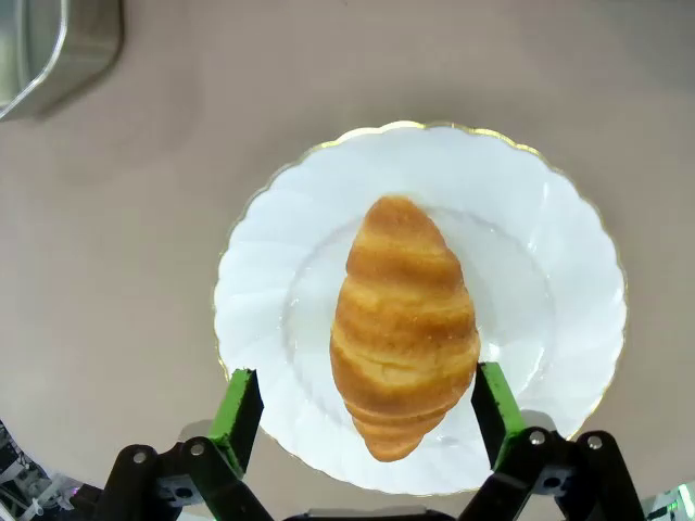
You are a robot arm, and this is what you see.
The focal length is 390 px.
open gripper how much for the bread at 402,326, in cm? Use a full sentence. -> From the image, the width of the bread at 402,326 is estimated at 6.4cm.
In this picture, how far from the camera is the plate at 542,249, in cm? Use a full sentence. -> Along the camera's viewing axis, the plate at 542,249 is 16.4cm out.
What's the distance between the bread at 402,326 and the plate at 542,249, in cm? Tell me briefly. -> Straight-line distance, the bread at 402,326 to the plate at 542,249: 7.5cm.
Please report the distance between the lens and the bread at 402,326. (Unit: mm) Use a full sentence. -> The bread at 402,326 has a depth from the camera of 153mm.
